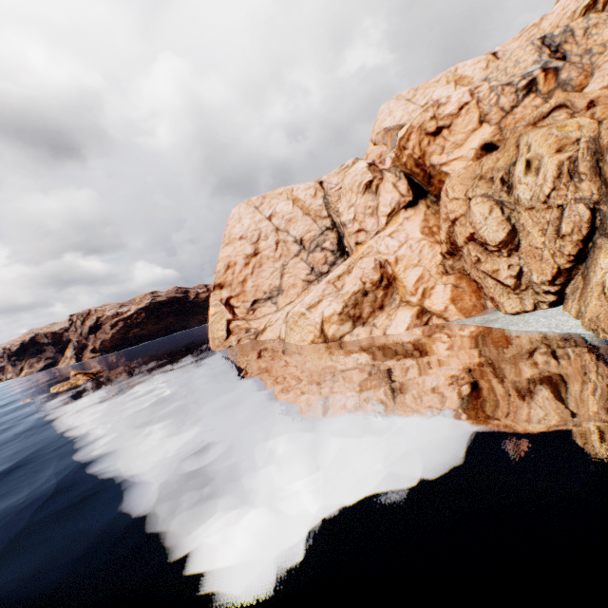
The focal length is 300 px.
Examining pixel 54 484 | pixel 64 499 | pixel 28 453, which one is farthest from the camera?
pixel 28 453

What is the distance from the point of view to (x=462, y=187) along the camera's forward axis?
2881 centimetres

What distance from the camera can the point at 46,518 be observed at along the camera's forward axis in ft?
52.9

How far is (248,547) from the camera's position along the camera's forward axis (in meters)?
10.8

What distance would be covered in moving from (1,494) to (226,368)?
67.5 ft

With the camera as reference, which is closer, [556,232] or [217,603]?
[217,603]

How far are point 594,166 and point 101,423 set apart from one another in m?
45.7

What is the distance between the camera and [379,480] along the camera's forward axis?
12.3 meters

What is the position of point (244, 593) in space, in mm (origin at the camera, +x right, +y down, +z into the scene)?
(-1801, 8772, 9219)

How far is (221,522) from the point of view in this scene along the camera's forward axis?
40.5 ft

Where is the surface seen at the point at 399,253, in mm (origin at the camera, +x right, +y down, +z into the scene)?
(11552, -6149, 36781)

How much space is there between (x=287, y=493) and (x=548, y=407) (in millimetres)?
12328

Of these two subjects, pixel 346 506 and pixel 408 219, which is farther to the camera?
pixel 408 219

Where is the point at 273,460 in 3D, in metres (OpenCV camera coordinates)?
(-1.58, 8.02, 15.60)

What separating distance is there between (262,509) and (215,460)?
584 centimetres

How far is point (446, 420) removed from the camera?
14.9 m

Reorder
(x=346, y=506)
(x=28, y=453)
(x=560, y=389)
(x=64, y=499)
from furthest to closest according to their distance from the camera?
(x=28, y=453) → (x=64, y=499) → (x=560, y=389) → (x=346, y=506)

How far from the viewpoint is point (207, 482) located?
1532 cm

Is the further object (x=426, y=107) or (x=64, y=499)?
(x=426, y=107)

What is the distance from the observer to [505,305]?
26016 millimetres

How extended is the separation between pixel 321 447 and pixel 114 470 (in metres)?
13.8

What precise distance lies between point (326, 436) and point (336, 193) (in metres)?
50.1

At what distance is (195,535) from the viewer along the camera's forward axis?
12.1m
